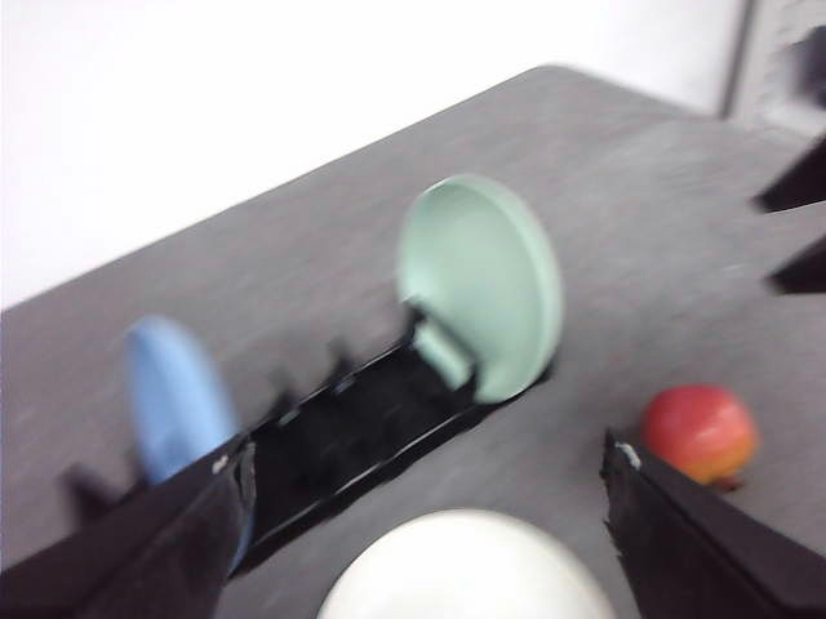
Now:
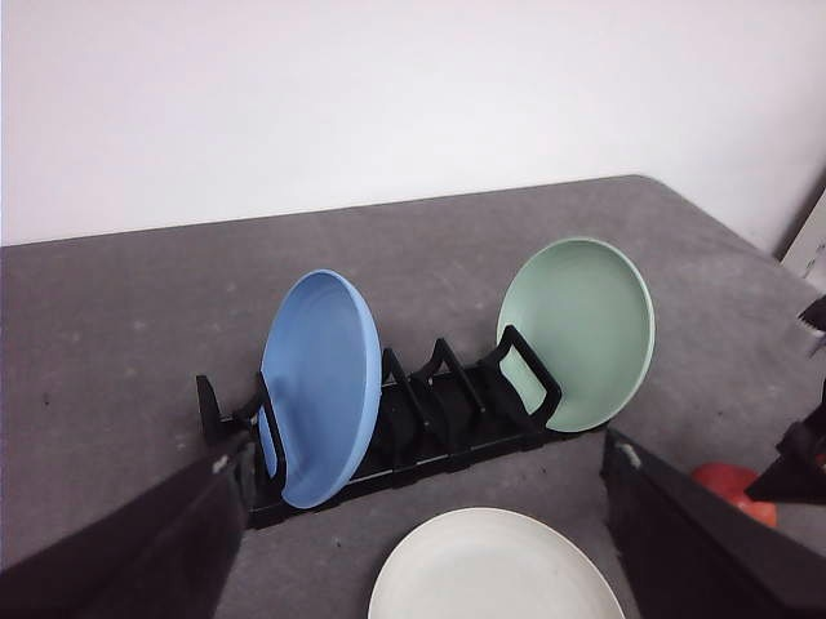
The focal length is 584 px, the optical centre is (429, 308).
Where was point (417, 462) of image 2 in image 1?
[340, 487]
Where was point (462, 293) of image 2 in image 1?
[371, 267]
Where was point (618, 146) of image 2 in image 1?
[511, 42]
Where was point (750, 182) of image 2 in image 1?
[672, 33]
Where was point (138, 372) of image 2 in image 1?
[24, 475]
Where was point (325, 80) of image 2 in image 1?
[139, 78]
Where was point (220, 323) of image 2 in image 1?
[105, 389]
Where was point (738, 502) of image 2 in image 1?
[701, 427]
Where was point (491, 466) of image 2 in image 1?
[430, 461]
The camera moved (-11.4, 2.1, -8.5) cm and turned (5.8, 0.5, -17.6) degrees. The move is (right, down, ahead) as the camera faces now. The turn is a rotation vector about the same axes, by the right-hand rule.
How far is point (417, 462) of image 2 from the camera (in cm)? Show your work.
In image 1: (340, 487)
Lens distortion: small
Without the rotation = (340, 487) rotated by (-5.8, -0.5, 17.6) degrees = (271, 515)
Disparity in x = 271 - 417 = -146 px
Pixels from centre = 271 - 429 = -158 px
Depth = (focal length * move right - pixels from centre * move ahead) / disparity = (584 * (-11.4) - (-158) * (-8.5)) / (-146) = (-6657.6 - 1343) / (-146) = -8000.6 / (-146) = 54.8 cm
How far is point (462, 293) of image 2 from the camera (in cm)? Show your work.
In image 1: (371, 267)
Lens distortion: small
Without the rotation = (371, 267) rotated by (-5.8, -0.5, 17.6) degrees = (372, 309)
Disparity in x = 372 - 462 = -90 px
Pixels from centre = 372 - 429 = -57 px
Depth = (focal length * move right - pixels from centre * move ahead) / disparity = (584 * (-11.4) - (-57) * (-8.5)) / (-90) = (-6657.6 - 484.5) / (-90) = -7142.1 / (-90) = 79.4 cm
